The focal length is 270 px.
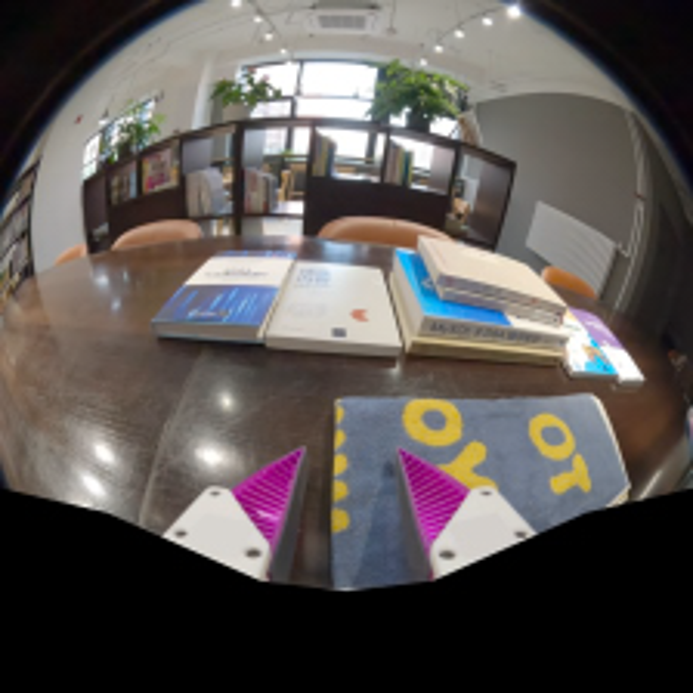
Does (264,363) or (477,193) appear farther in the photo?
(477,193)

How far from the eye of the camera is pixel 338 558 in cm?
12.4

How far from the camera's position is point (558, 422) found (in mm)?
222

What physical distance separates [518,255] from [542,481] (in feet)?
13.374

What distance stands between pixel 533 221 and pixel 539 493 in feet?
12.497

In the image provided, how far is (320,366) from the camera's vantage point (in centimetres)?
28.3

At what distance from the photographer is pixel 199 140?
1.115m

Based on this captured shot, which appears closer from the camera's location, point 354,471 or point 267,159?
point 354,471

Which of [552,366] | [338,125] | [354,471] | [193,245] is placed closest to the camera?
[354,471]

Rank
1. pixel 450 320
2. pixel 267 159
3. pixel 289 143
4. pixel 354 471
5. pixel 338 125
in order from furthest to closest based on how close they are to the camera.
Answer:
pixel 289 143, pixel 267 159, pixel 338 125, pixel 450 320, pixel 354 471

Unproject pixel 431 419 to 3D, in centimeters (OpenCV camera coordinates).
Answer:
(7.3, 6.3, 22.0)

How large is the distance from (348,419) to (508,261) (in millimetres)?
401

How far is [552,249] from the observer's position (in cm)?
236.2

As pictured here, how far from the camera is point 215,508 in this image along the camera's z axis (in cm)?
8.1

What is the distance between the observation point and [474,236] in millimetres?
1406

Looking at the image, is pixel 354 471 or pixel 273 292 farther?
pixel 273 292

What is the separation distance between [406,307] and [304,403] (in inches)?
7.31

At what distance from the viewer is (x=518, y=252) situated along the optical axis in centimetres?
318.9

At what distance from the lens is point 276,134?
414.8cm

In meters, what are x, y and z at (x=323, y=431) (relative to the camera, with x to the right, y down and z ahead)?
(-0.020, 0.073, 0.222)

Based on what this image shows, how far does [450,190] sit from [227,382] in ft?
4.673

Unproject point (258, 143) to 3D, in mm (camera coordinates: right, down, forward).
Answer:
(-546, -1241, 1247)

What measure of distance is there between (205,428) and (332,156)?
1411mm
